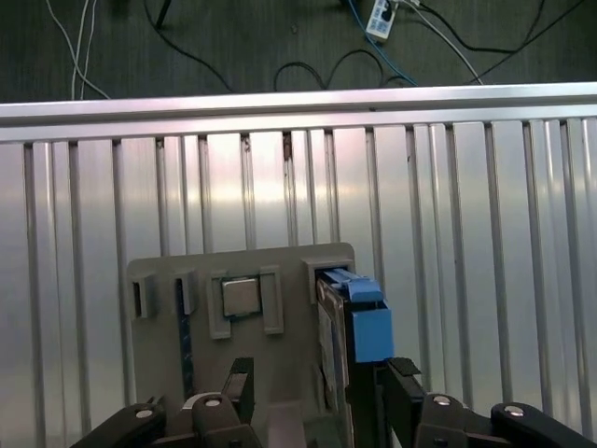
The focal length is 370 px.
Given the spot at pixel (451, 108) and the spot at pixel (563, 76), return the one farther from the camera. spot at pixel (563, 76)
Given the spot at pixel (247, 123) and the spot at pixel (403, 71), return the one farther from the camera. spot at pixel (403, 71)
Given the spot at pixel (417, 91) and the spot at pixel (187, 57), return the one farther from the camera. spot at pixel (187, 57)
